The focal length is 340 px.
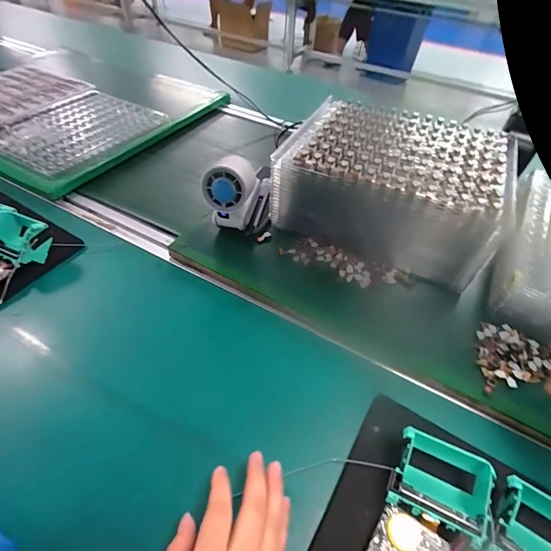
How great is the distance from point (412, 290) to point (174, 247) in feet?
1.077

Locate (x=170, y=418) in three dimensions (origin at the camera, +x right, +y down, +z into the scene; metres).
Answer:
(-0.115, 0.156, 0.370)

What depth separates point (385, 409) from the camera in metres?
0.339

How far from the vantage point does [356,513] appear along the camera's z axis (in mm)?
281

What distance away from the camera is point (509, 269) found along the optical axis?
15.36 inches

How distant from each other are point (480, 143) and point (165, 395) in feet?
1.773

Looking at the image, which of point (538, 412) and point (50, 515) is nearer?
point (50, 515)

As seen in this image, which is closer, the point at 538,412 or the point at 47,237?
the point at 538,412

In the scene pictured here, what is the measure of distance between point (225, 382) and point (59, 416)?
182 millimetres

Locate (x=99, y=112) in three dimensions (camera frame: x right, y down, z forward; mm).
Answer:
(-401, -371, 767)

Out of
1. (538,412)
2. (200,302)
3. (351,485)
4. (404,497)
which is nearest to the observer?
(404,497)

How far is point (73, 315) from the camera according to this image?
0.438 metres

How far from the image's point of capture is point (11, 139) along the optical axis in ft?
2.160

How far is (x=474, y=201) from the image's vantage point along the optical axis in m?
0.379

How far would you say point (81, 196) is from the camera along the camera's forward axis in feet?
1.884

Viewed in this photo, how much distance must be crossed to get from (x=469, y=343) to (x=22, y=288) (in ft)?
1.794

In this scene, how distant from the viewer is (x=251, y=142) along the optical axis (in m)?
0.781

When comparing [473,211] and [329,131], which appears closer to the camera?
[473,211]

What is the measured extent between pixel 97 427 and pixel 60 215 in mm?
351

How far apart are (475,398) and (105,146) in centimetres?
73.4

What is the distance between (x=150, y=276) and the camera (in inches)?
18.81

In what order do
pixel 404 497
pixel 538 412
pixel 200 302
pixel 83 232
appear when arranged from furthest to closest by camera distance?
pixel 83 232 → pixel 200 302 → pixel 538 412 → pixel 404 497

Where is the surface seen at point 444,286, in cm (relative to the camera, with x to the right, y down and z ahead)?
(22.4, 1.5, 44.8)
